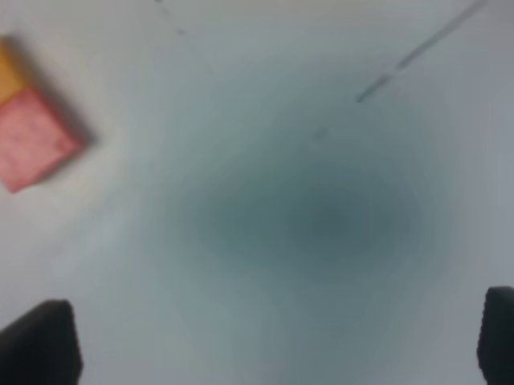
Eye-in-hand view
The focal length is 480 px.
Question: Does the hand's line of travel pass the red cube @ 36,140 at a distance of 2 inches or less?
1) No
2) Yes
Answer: 1

